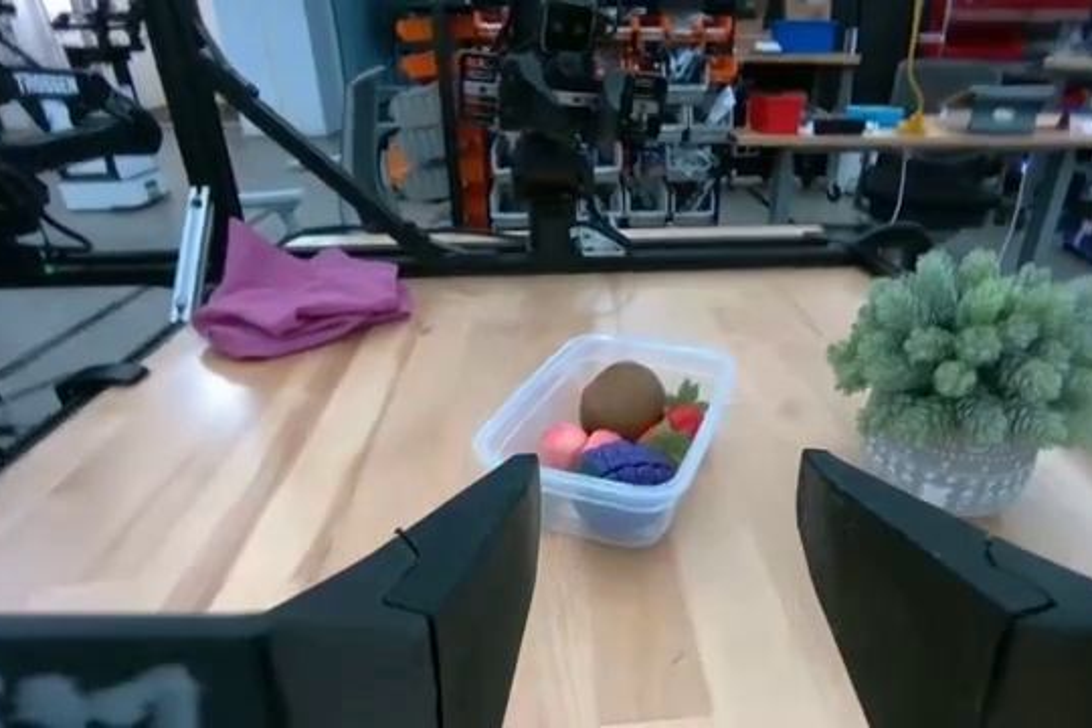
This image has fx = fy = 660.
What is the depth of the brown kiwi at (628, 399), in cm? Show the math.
True size ≈ 5.3 cm
Opposite edges: (584, 391), (663, 406)
Apparent size = √((663 - 584)² + (406 - 391)²) = 80 px
Depth = focal length × true size / apparent size = 660 × 5.3 / 80 = 43.7 cm
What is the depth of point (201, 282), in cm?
66.2
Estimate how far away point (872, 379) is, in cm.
34.4
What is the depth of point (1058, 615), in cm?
5.6
